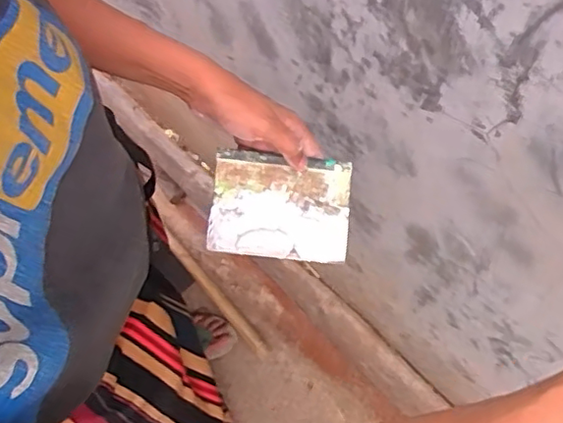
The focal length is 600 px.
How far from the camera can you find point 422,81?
53.1 cm

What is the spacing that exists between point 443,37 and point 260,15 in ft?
0.85

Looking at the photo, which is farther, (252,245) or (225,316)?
(225,316)

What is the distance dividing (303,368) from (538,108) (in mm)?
909

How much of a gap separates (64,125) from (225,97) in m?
0.17

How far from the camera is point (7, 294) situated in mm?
282

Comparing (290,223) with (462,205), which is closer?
(290,223)

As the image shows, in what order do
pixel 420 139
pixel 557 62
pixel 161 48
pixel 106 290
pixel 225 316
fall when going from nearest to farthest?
1. pixel 106 290
2. pixel 557 62
3. pixel 161 48
4. pixel 420 139
5. pixel 225 316

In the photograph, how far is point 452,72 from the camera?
0.49 m

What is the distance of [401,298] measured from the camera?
38.44 inches

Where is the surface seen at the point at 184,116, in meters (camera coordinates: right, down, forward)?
(-0.211, -0.207, 1.292)

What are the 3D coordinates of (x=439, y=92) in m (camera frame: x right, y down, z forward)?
(0.138, -0.104, 0.525)

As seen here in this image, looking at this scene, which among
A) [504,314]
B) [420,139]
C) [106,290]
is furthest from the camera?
[504,314]

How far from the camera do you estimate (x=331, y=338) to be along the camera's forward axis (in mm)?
1237

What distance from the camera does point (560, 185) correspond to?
1.594ft

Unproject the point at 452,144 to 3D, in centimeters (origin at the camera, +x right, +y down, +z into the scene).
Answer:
(16.0, -6.3, 56.4)

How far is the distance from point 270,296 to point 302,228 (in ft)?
2.65

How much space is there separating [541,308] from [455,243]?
0.376ft

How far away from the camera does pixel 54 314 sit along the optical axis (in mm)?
302

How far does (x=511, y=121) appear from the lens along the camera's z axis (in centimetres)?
47.8

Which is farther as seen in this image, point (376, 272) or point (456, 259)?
point (376, 272)

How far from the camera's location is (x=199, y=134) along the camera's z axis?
1.30 meters

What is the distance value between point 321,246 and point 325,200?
4.0cm
